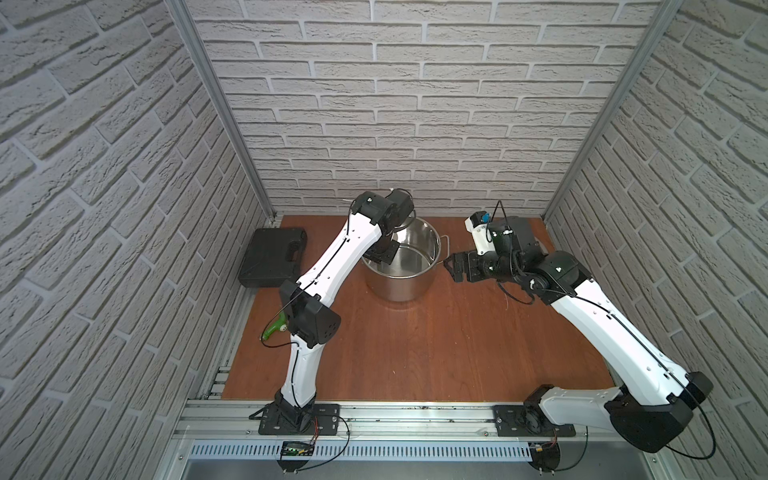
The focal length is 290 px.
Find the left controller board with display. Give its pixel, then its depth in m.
(288, 447), 0.735 m
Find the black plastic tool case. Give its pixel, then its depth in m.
(273, 259), 1.012 m
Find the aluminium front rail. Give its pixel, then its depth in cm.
(360, 421), 77.0 cm
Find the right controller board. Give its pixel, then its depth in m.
(546, 455), 0.711 m
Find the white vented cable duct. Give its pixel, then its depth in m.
(197, 451), 0.711 m
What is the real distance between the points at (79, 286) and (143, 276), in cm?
12.8
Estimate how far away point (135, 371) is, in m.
0.618
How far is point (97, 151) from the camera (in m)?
0.523
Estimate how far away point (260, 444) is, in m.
0.722
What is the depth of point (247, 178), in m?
1.079
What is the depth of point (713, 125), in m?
0.610
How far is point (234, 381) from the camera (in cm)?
82.4
